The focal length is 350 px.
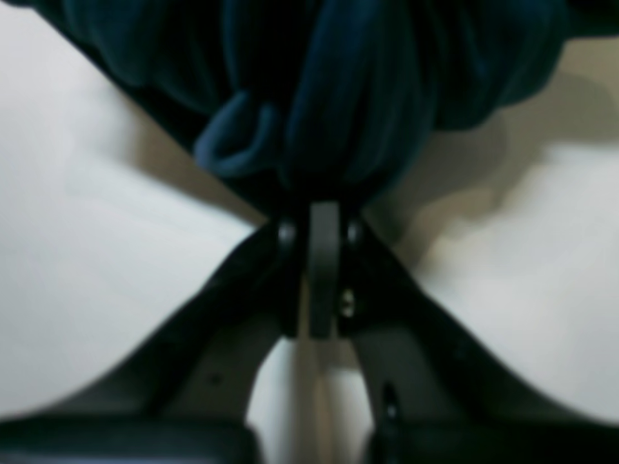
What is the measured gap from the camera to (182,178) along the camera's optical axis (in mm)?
130

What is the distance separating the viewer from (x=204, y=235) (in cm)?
12.5

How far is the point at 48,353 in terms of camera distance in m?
0.12

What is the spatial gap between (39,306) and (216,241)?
0.07 m

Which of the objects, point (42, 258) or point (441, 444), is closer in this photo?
point (441, 444)

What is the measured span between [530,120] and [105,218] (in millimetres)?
158

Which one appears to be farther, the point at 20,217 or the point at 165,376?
the point at 20,217

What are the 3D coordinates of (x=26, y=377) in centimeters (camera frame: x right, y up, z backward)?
(-9.9, -5.1, -12.2)

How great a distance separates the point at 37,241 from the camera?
0.428 feet

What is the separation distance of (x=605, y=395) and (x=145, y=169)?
6.86 inches

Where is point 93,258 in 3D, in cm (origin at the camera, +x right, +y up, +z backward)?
(-7.7, -0.9, -12.6)

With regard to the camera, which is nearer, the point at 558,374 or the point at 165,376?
the point at 165,376

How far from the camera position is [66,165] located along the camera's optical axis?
0.14m

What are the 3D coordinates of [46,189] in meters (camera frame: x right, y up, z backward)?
(-0.101, 0.016, -0.135)

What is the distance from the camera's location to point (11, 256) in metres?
0.13

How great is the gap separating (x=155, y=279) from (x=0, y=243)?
0.214 feet

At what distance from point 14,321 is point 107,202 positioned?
0.176 ft

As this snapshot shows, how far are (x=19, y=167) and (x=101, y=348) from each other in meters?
0.08

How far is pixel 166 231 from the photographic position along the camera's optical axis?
12.6cm

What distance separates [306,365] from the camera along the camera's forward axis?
0.12 meters

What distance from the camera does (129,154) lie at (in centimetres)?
13.3
